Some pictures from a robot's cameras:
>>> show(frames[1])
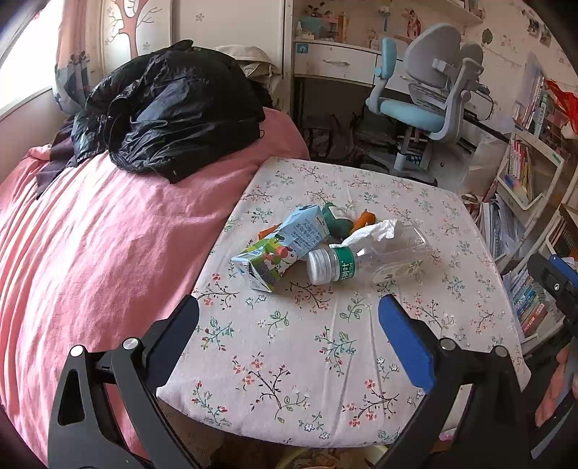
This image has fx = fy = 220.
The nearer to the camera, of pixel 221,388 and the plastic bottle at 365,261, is pixel 221,388.
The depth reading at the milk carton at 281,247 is 24 centimeters.
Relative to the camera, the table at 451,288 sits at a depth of 26 centimeters.
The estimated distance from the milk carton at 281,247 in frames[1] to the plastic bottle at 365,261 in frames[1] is 10 centimeters.
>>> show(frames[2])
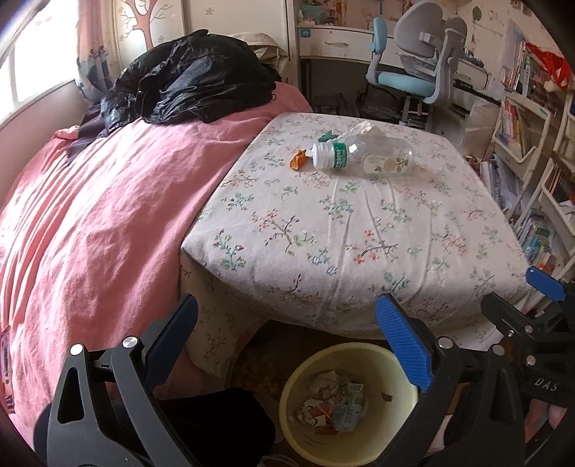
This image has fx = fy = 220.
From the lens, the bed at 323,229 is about 25 centimeters away.
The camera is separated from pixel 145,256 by 21 centimeters.
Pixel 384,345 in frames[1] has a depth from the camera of 21 centimeters.
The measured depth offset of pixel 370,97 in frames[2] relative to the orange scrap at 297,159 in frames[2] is 100 centimeters.
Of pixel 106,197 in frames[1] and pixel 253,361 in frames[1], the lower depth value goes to pixel 253,361 in frames[1].
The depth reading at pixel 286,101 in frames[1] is 97 centimeters.
